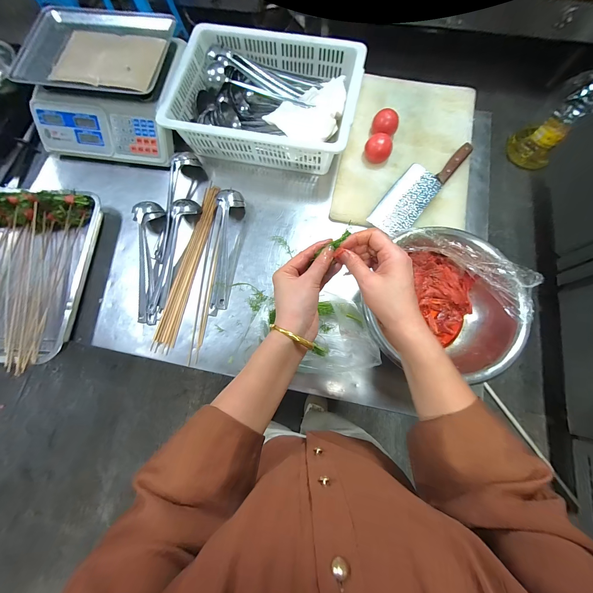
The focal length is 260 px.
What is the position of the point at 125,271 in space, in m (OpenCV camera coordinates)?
(-0.403, -0.059, 0.599)

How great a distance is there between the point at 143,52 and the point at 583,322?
1.747 m

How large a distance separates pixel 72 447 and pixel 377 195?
171.7 centimetres

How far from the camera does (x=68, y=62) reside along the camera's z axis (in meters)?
0.581

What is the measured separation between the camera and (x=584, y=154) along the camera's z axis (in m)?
1.161

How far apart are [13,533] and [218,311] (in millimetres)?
1578

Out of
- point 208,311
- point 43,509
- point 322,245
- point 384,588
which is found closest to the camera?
point 384,588

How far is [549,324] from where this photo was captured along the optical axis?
120.5cm

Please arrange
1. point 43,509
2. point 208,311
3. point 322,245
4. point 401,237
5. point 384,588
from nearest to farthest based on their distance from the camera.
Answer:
point 384,588
point 322,245
point 401,237
point 208,311
point 43,509

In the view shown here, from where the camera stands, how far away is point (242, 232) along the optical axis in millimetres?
616

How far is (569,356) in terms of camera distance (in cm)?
108.7

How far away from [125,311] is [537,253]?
6.245 ft

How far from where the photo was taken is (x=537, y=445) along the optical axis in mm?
1156

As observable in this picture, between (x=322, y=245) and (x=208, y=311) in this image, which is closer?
(x=322, y=245)

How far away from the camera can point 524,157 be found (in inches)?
61.17

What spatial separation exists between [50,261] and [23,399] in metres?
1.200

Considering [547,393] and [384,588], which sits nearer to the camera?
[384,588]

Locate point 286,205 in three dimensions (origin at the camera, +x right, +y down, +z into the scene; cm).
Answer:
(-2.5, -22.3, 62.8)

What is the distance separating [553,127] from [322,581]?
79.81 inches

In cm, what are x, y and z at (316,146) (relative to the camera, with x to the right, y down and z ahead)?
(4.5, -33.2, 56.4)

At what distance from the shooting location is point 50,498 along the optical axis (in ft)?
3.892

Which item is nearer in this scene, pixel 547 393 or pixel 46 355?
pixel 46 355

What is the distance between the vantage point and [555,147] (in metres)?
1.374
